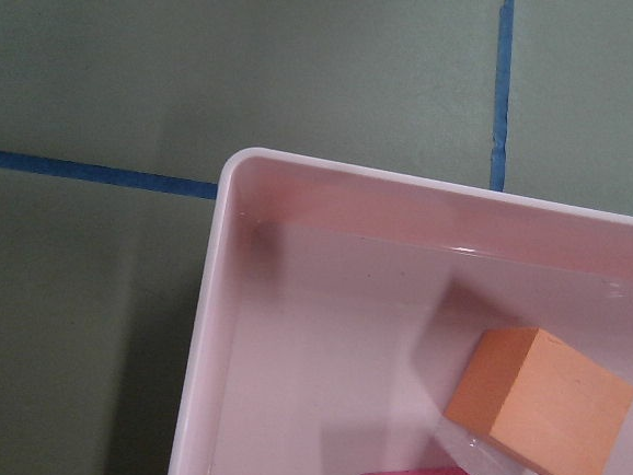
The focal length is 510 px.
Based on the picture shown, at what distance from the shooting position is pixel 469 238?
0.29 metres

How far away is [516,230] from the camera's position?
264 mm

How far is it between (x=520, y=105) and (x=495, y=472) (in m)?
0.24

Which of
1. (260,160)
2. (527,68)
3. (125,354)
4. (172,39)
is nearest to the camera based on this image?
(260,160)

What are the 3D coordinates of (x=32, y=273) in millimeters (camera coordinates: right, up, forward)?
(-165, -21, 299)

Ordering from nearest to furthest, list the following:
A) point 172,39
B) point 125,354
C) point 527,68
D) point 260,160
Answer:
1. point 260,160
2. point 125,354
3. point 172,39
4. point 527,68

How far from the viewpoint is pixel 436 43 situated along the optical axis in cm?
34.9

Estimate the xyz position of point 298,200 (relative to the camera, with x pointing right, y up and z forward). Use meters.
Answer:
(-0.010, 0.019, 0.271)

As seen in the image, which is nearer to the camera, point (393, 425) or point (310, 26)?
point (393, 425)

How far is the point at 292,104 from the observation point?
1.087 feet

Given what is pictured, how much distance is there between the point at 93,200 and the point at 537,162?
287 millimetres

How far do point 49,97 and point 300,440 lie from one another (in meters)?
0.26

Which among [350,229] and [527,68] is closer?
[350,229]

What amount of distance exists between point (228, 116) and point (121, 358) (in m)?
0.16

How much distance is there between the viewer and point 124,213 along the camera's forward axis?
31.0cm

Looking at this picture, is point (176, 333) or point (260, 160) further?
point (176, 333)

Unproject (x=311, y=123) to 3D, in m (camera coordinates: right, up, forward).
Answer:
(-0.003, 0.074, 0.331)

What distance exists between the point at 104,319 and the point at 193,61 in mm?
168

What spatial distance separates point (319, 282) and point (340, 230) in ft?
0.12

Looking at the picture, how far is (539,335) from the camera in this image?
261 mm

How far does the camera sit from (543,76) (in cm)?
35.5

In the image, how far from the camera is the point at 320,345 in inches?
12.12

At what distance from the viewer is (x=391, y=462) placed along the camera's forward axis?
0.990ft
